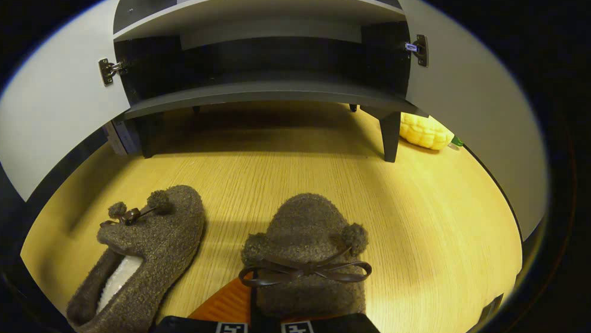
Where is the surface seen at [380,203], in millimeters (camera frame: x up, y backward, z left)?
(-53, -236, -117)

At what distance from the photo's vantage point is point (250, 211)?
0.214 metres

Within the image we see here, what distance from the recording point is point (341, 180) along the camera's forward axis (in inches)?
10.60

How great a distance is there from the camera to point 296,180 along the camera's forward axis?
0.263m

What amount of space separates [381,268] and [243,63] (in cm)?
55.2

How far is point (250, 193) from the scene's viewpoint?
0.783ft

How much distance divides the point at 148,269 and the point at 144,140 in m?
0.309

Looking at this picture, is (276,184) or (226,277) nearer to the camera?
(226,277)

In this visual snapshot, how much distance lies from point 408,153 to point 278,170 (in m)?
0.275

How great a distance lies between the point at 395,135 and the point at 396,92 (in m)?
0.083

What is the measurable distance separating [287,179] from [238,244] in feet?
0.401

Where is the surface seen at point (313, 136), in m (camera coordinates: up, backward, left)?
(0.065, -0.368, -0.036)

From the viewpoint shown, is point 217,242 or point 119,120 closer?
point 217,242

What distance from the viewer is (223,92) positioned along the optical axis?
23.5cm

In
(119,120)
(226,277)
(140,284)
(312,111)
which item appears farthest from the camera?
(312,111)

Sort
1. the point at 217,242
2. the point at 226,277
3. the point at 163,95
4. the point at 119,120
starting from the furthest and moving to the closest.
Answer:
the point at 163,95 → the point at 119,120 → the point at 217,242 → the point at 226,277

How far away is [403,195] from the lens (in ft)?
0.821

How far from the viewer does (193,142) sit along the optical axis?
0.339 metres

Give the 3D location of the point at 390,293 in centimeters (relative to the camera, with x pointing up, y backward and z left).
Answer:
(-13.7, -13.4, -10.5)

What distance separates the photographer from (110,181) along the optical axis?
23.3cm

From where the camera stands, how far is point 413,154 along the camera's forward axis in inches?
13.64

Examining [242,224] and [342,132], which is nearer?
[242,224]
